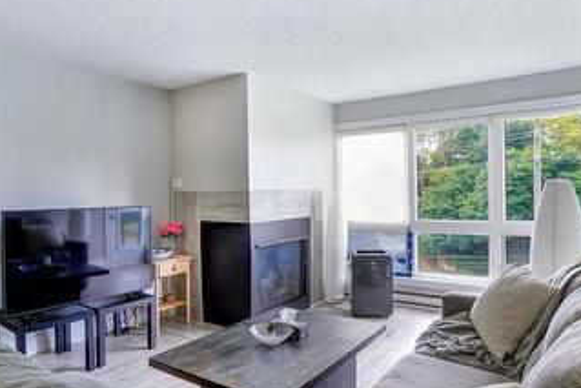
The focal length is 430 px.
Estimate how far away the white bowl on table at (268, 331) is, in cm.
222.1
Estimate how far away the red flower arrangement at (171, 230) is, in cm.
409.8
